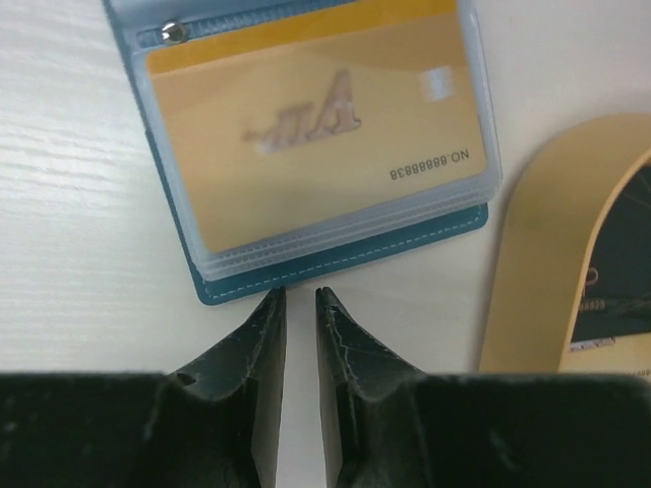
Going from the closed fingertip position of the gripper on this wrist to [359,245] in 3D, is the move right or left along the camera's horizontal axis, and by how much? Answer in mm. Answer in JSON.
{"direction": "right", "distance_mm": 20}

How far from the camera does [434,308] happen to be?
170 mm

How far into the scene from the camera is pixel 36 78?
11.4 centimetres

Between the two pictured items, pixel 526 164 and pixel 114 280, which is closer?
pixel 114 280

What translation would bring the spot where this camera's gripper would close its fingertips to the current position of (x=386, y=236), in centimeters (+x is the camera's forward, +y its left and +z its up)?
(0.0, -2.9, 2.0)

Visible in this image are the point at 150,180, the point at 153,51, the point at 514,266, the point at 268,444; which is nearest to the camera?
the point at 268,444

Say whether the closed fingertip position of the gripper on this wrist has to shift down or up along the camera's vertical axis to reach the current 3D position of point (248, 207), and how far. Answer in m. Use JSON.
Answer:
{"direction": "up", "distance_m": 0.027}

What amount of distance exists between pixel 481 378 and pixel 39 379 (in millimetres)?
34

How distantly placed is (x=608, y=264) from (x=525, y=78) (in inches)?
2.87

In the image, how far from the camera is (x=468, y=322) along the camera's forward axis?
176 millimetres

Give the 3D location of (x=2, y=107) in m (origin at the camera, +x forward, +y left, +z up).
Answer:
(0.114, 0.087, 0.037)

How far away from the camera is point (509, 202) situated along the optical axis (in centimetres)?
16.3

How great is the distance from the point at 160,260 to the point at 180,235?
0.039 ft

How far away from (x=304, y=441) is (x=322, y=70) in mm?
138

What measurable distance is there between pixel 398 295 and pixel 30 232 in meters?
0.12

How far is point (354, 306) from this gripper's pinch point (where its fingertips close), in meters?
0.02

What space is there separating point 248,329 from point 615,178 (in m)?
0.10

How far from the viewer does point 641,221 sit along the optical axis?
16.2 centimetres

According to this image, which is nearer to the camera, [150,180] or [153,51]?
[153,51]

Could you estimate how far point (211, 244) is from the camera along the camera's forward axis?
0.391ft

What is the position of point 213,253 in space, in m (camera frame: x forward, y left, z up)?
(0.120, 0.031, -0.003)

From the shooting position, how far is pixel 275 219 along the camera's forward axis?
121 millimetres

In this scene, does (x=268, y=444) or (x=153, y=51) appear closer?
(x=268, y=444)

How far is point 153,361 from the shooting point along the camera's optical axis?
147 mm

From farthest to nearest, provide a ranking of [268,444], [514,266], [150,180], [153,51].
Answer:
1. [514,266]
2. [150,180]
3. [153,51]
4. [268,444]

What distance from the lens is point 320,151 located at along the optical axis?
121mm

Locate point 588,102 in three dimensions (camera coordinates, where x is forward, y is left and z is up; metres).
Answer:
(0.159, -0.093, 0.050)
